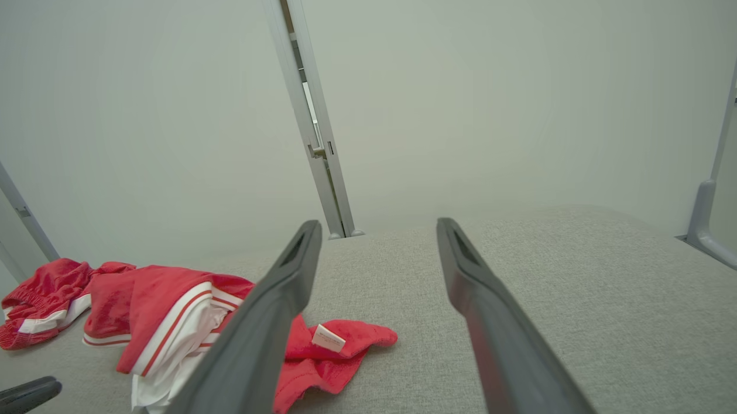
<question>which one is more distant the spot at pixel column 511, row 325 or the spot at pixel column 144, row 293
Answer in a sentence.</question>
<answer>Of the spot at pixel column 511, row 325 and the spot at pixel column 144, row 293, the one with the larger depth is the spot at pixel column 144, row 293.</answer>
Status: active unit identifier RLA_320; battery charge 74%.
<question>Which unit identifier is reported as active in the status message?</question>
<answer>RLA_320</answer>
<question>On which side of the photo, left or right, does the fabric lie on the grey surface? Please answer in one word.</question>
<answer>Left</answer>
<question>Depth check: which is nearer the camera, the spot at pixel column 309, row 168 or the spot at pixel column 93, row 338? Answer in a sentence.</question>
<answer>Looking at the spot at pixel column 309, row 168 and the spot at pixel column 93, row 338, what sits nearer the lens is the spot at pixel column 93, row 338.</answer>
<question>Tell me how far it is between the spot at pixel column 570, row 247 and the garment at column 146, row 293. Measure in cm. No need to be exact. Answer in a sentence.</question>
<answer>A string stretched from the spot at pixel column 570, row 247 to the garment at column 146, row 293 would measure 49 centimetres.</answer>
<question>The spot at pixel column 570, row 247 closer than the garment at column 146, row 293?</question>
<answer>no</answer>
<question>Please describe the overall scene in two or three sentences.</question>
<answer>Red cloth items with white trim lie crumpled on a light grey, textured surface. Two grey gripper fingers reach in from the bottom of the view. Pale panels with metal framing stand in the background.</answer>
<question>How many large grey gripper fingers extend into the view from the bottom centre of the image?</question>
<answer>Two fingers</answer>
